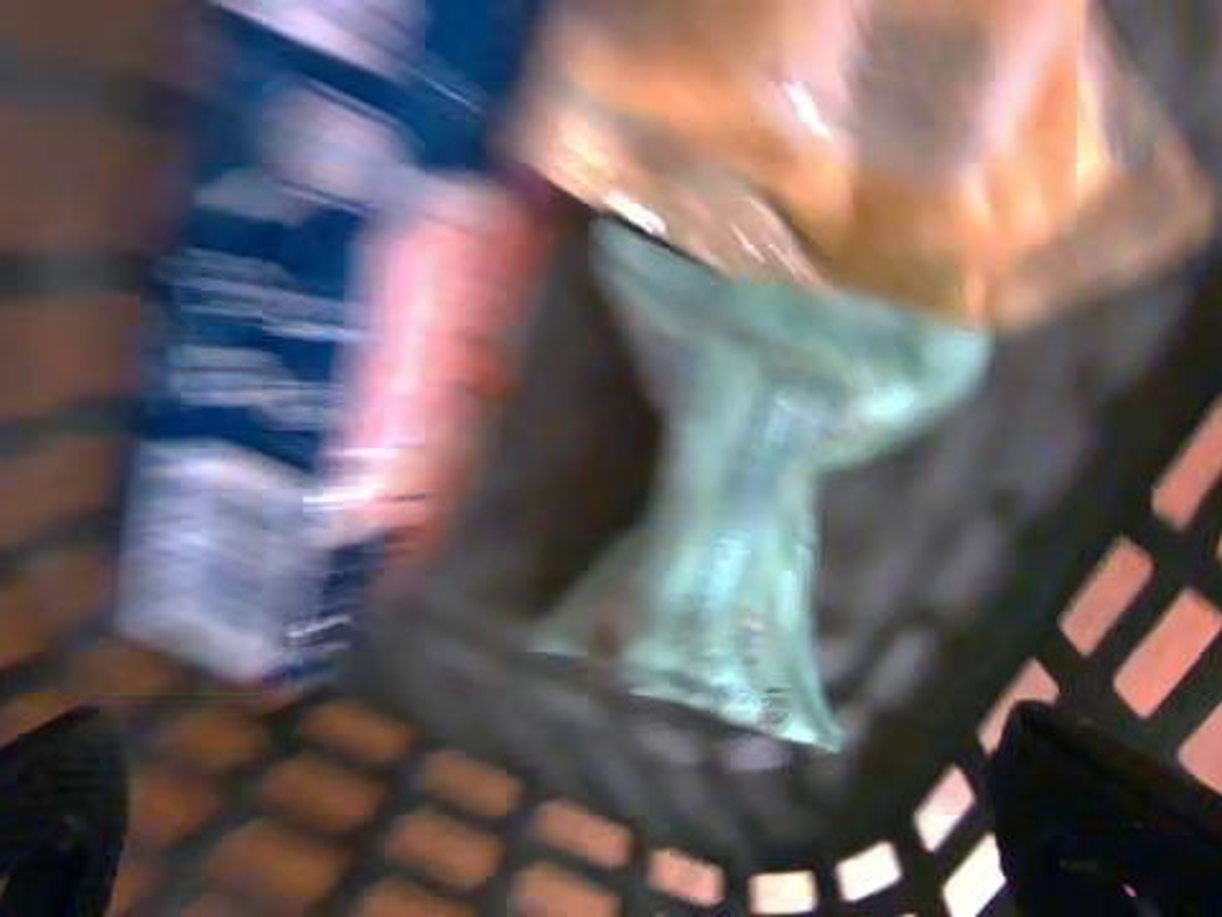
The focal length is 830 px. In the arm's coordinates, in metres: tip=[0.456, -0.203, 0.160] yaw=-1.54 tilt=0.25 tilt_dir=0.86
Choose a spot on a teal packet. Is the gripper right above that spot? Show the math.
Teal packet: pixel (754, 510)
Going straight down, the gripper lands at: (662, 497)
Error right in the picture: about 0.020 m
Error up in the picture: about -0.003 m
Picture right, in the arm's axes = (cos(yaw), sin(yaw)) = (cos(-1.54), sin(-1.54)) = (0.031, -1.000)
Picture up, in the arm's axes = (-sin(yaw), cos(yaw)) = (1.000, 0.031)
Move = error right * picture right + error up * picture up = 0.020 * (0.031, -1.000) + (-0.003) * (1.000, 0.031) = (-0.002, -0.020) m
Target = tip + move = (0.456, -0.203) + (-0.002, -0.020) = (0.454, -0.223) m
Length of the move = sqrt((-0.002)^2 + (-0.020)^2) = 0.02010 m
Lined up (within 0.02 m)? 0.02010 >= 0.02, so no
